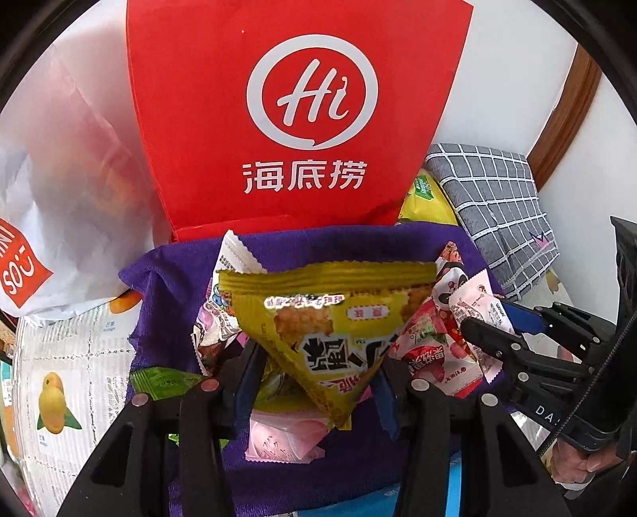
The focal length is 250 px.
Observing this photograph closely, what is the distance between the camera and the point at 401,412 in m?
0.07

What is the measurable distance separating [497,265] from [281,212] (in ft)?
0.80

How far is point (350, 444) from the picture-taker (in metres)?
0.14

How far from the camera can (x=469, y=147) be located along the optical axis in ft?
0.91

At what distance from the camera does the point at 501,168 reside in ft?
0.98

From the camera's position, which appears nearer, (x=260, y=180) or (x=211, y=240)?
(x=260, y=180)

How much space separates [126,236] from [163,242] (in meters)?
0.05

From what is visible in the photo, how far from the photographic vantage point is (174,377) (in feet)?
0.37

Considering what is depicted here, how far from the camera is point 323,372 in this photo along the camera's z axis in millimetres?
80

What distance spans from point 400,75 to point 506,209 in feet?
1.00

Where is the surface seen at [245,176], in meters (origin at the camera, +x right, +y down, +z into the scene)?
(-0.049, -0.072, 0.162)

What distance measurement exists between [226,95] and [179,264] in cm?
14.0

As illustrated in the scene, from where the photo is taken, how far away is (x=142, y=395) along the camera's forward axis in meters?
0.07

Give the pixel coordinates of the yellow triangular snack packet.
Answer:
(330, 330)

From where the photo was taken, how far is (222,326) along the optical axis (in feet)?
0.44

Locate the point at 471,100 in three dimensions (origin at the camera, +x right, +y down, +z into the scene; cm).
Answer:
(23.7, -26.3, 23.5)

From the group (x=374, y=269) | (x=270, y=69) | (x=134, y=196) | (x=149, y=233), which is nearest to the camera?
(x=374, y=269)

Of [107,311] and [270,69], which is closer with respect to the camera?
[270,69]
